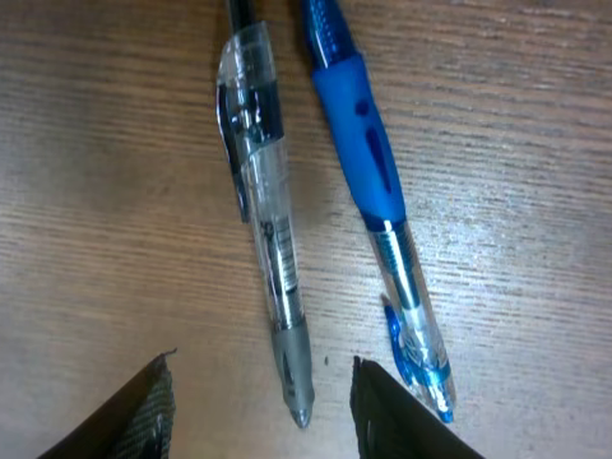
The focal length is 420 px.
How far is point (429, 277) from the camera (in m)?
0.12
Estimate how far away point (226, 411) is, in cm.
16.1
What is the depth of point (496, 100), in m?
0.09
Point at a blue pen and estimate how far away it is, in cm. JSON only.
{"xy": [341, 77], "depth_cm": 8.3}
